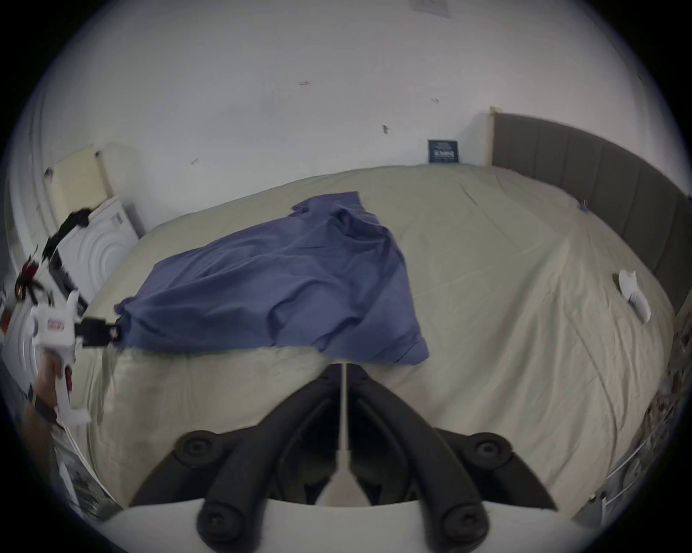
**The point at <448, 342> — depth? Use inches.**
Approximately 7.6 inches

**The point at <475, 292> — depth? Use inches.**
Approximately 9.2 inches

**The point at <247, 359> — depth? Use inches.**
Approximately 8.2 inches

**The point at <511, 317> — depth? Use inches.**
Approximately 7.6 inches

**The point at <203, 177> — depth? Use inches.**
Approximately 32.8 inches

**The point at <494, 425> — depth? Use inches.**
Approximately 4.6 inches

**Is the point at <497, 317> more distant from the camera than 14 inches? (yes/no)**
No

